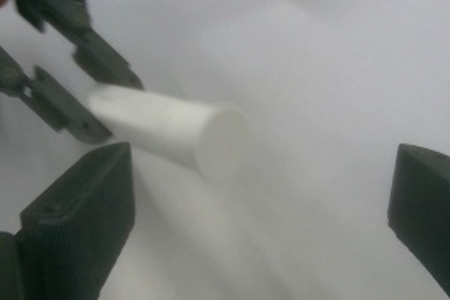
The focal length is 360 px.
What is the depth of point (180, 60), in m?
0.269
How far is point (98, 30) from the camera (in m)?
0.299
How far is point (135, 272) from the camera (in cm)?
17.0
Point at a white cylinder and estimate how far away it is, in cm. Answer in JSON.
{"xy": [190, 132], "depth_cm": 12.4}
